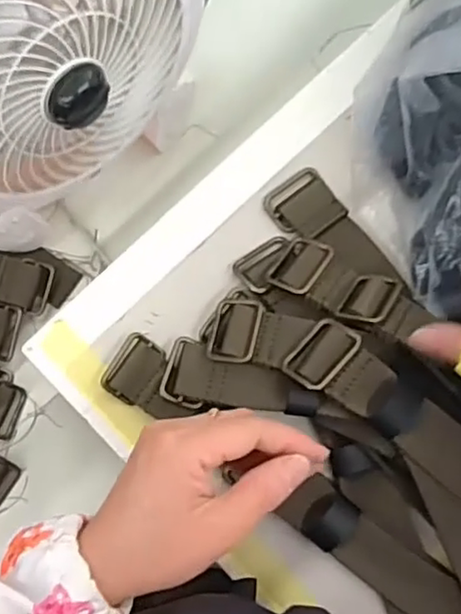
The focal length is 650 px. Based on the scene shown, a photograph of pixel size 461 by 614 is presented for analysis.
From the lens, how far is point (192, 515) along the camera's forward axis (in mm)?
284

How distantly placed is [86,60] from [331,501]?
30.1 centimetres

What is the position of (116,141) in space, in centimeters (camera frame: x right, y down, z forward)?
(-8.4, -12.0, 47.7)

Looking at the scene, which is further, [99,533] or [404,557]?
[404,557]

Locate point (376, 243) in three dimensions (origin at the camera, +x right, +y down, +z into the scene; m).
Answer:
(0.095, -0.041, 0.465)

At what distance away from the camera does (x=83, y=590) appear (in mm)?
272

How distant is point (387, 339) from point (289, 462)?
0.124 m

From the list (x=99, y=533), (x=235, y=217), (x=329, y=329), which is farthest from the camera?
(x=235, y=217)

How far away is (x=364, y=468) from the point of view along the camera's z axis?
0.414m

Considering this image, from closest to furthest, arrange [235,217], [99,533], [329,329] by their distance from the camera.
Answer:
[99,533] → [329,329] → [235,217]

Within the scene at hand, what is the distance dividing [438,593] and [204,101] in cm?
40.6

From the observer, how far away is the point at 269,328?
0.413 m

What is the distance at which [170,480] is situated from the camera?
0.283 m

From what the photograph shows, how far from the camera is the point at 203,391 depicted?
0.406 m

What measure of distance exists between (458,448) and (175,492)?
0.622 ft

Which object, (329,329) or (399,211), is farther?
(399,211)

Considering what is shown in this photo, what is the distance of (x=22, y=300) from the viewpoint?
489 mm

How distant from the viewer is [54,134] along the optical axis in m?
0.416

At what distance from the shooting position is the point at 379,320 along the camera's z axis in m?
0.399

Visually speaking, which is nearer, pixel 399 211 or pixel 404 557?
pixel 404 557

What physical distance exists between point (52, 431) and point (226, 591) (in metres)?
0.187

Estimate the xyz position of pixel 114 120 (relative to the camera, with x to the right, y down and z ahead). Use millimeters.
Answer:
(-81, -128, 450)

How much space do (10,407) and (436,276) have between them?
0.312 m
